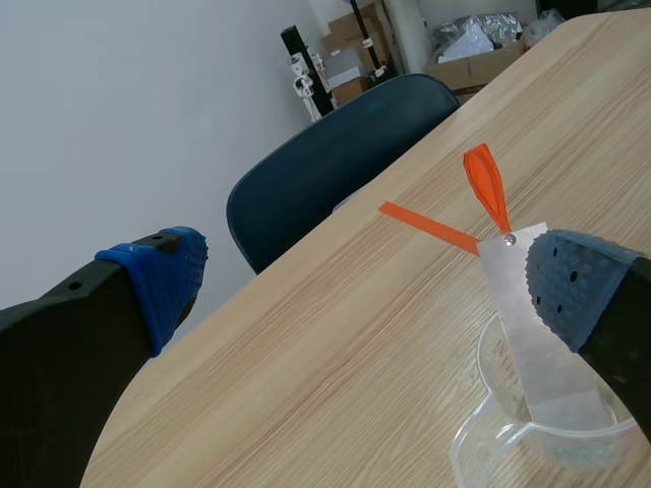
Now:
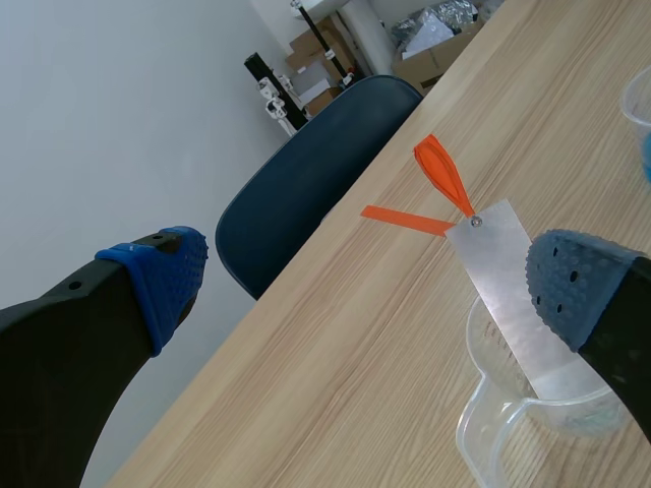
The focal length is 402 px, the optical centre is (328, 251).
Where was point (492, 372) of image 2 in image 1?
[495, 390]
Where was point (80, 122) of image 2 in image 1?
[108, 60]
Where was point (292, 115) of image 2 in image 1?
[318, 96]
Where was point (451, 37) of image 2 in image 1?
[490, 50]
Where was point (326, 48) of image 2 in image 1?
[365, 35]
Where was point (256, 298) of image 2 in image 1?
[257, 272]
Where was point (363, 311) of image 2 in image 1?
[366, 305]
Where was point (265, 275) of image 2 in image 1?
[270, 250]
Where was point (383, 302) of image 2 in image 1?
[388, 300]
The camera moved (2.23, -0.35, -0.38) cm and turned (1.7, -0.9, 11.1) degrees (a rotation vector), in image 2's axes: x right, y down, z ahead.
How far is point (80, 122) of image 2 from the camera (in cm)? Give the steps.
Same point in image 1: (108, 60)
Lens distortion: small
With the camera's turn undone = (108, 60) rotated by (-1.7, 0.9, -11.1) degrees = (88, 120)
Disparity in x = 88 - 80 = 8 px, too small to triangulate
Estimated depth ≈ 106.3 cm
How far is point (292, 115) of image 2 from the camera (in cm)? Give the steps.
Same point in image 1: (318, 96)
Lens distortion: small
With the camera's turn undone = (318, 96) rotated by (-1.7, 0.9, -11.1) degrees = (296, 114)
Disparity in x = 296 - 292 = 4 px, too small to triangulate
Estimated depth ≈ 195.2 cm
